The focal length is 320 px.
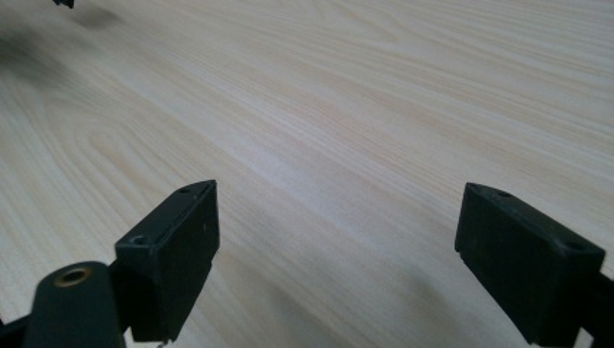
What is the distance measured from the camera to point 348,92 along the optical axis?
0.589 ft

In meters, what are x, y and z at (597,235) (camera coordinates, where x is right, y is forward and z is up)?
(0.113, 0.121, -0.024)

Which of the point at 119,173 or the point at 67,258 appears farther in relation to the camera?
the point at 119,173

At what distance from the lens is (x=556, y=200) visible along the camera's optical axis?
13.1 centimetres

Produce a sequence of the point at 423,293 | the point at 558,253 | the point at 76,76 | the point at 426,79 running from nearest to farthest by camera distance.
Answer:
the point at 558,253 → the point at 423,293 → the point at 426,79 → the point at 76,76

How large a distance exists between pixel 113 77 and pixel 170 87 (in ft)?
0.143

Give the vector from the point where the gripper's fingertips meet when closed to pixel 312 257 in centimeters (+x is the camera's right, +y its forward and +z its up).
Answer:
(-0.7, 1.3, -2.7)

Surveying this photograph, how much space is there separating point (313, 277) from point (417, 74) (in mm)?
133

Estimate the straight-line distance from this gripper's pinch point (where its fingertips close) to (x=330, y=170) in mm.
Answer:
37

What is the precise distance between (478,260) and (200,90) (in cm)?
16.9

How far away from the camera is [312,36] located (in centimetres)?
21.4

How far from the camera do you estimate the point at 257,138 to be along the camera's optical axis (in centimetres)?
16.4

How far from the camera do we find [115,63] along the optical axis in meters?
0.213

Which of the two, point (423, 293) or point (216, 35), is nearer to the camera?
point (423, 293)

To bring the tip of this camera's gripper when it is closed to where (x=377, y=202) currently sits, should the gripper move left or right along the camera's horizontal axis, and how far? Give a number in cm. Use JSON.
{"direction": "right", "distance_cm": 2.2}

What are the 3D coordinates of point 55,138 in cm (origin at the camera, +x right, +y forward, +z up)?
(-14.0, 17.5, 2.0)

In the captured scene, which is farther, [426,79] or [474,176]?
[426,79]

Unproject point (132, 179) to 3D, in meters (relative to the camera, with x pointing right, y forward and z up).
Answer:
(-0.086, 0.154, -0.003)

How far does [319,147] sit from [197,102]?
0.080 meters

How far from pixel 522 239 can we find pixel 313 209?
0.081 metres

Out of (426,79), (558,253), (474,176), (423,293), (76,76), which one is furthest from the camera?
(76,76)

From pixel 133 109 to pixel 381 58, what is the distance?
152 mm

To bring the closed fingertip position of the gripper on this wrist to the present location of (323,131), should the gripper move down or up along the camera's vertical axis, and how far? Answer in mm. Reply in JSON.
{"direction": "up", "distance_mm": 29}

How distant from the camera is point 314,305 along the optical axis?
115mm

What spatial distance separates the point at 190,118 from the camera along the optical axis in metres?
0.176

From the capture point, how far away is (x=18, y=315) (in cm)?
11.1

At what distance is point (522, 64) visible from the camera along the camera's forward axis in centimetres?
18.4
